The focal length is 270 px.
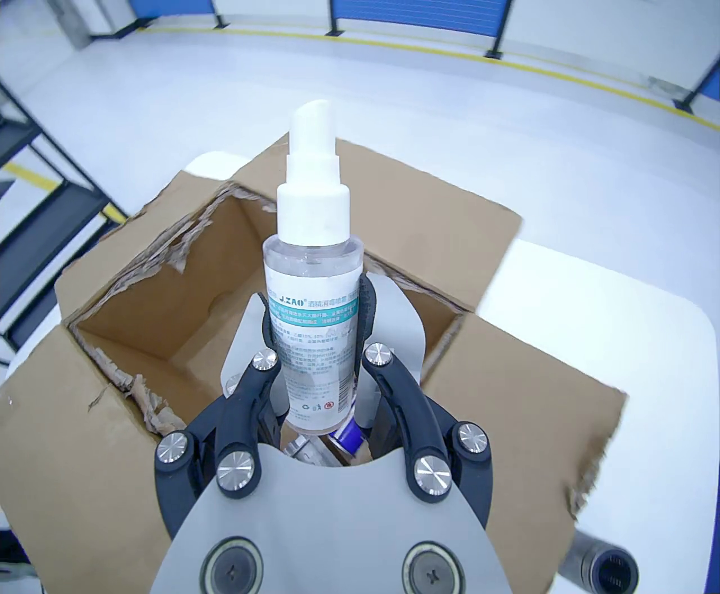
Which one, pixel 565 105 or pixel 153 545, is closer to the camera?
pixel 153 545

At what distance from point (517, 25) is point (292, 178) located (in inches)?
113.36

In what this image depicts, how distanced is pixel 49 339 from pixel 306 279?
0.31 metres

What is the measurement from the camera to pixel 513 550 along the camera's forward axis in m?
0.15

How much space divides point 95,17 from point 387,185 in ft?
15.84

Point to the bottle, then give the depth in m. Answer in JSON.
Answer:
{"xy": [313, 265], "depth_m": 0.094}

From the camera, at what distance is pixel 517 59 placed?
195.7cm

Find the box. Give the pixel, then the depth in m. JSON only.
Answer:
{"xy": [167, 315], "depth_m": 0.350}

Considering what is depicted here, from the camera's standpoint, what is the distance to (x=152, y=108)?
200.9 centimetres

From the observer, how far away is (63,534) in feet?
0.55

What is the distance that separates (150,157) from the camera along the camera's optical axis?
1.73 m

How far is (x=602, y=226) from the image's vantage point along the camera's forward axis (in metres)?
1.23

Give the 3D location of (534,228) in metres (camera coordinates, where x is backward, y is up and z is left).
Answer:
(-1.257, 0.293, -0.902)

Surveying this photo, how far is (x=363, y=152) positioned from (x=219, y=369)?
0.34m

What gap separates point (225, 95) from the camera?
79.26 inches

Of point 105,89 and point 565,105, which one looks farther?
point 105,89

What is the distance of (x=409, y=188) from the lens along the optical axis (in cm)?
28.7

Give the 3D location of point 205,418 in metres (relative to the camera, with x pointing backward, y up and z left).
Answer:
(-0.077, -0.037, 0.040)

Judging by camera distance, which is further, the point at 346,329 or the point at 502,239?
the point at 502,239
